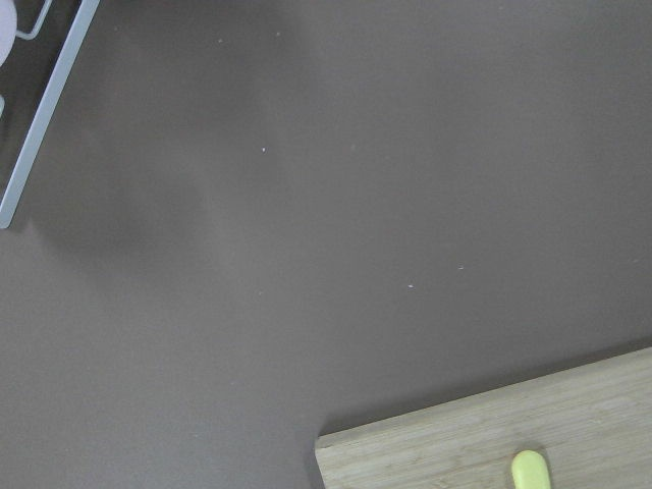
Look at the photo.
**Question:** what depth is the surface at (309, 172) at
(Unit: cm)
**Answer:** 31.9 cm.

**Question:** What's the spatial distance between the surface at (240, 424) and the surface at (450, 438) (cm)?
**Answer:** 14.1 cm.

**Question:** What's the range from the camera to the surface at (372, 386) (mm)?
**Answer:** 323 mm.

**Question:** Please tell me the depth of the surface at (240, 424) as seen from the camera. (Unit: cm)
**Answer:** 32.8 cm.

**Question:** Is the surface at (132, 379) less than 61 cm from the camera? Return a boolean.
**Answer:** True

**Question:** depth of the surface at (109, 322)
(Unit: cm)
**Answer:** 32.8 cm.

